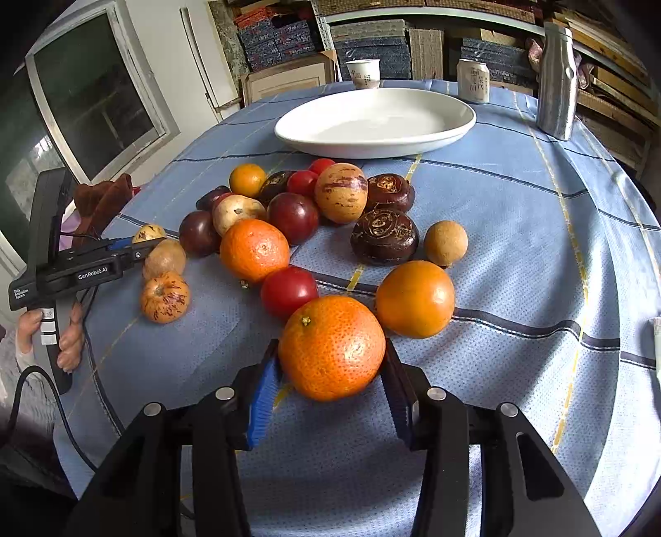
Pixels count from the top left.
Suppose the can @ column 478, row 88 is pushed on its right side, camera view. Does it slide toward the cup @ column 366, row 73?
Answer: Yes
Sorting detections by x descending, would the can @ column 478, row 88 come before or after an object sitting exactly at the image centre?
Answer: Before
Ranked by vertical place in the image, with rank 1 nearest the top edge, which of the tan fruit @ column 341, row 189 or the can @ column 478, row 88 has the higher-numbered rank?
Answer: The tan fruit
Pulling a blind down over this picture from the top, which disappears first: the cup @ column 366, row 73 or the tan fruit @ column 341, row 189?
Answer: The cup
